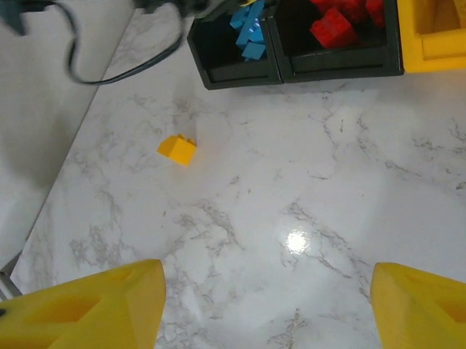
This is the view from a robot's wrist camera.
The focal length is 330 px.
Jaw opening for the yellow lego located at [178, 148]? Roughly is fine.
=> 4 centimeters, roughly.
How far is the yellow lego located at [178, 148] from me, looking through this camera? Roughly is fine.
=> Somewhere near 41 centimeters.
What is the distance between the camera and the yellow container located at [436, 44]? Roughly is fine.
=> Roughly 24 centimeters from the viewpoint.
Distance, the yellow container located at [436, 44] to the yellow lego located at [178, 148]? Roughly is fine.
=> Best guess: 30 centimeters.
